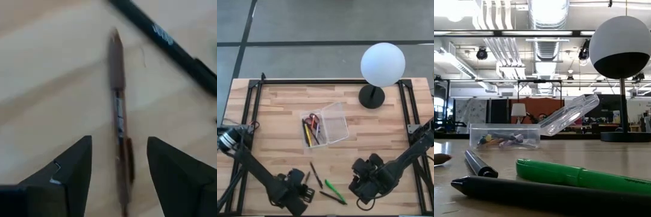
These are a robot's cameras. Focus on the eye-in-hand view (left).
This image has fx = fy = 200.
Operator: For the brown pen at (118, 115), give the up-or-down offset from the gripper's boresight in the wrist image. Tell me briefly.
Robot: Nudge it 3 millimeters up.
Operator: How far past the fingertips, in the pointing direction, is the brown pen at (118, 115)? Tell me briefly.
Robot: Close to 39 millimeters.
